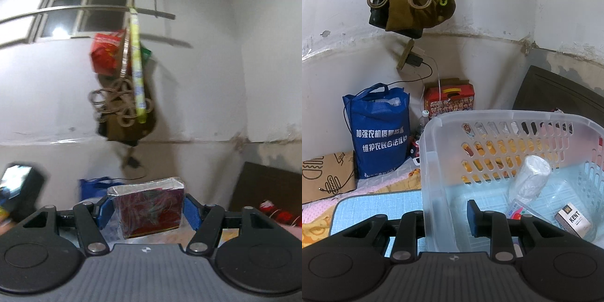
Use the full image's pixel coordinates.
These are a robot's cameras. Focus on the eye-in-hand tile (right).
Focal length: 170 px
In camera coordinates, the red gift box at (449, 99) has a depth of 81.7 cm.
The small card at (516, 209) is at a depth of 21.3 cm.
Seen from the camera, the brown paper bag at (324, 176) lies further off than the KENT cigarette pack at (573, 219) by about 40.0 cm.
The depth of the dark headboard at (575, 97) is 77.1 cm.
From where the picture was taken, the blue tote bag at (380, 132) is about 60.1 cm away.
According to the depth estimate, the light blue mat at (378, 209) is 23.2 cm from the camera.
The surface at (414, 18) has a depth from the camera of 38.7 cm.
